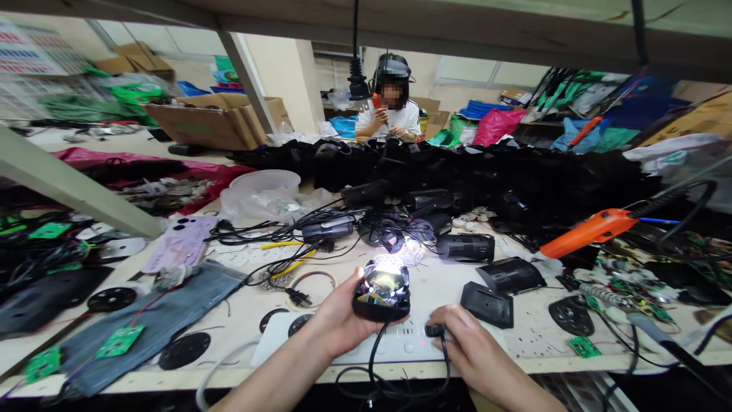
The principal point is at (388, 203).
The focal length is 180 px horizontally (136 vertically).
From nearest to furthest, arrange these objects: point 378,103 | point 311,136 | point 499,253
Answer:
point 499,253 → point 378,103 → point 311,136

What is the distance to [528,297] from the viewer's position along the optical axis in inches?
14.99

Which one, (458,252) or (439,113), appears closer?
(458,252)

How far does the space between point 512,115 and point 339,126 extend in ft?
6.250

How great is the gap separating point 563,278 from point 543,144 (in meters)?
3.750

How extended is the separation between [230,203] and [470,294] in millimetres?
586

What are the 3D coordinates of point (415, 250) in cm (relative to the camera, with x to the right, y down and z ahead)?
(6.5, 15.1, 44.3)

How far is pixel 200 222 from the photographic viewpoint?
0.424m

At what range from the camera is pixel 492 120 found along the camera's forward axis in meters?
2.065

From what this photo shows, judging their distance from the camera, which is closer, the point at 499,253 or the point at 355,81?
the point at 355,81

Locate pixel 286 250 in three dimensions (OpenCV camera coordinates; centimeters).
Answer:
(-23.8, 14.2, 41.8)

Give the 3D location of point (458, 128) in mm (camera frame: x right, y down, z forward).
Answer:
(1008, -1464, 2626)

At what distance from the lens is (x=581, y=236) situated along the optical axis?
295 mm

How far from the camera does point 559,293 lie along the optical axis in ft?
1.291

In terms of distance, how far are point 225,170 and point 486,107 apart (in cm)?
285.8

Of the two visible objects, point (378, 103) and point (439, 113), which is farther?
point (439, 113)

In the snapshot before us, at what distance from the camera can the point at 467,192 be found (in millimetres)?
584

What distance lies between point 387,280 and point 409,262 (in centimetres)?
14.7

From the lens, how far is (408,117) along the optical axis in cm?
117.6

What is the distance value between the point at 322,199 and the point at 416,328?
41.5 cm

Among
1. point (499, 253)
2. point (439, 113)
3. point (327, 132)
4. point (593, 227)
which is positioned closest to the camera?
point (593, 227)

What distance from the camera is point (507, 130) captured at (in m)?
2.106

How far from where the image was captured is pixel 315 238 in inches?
15.44
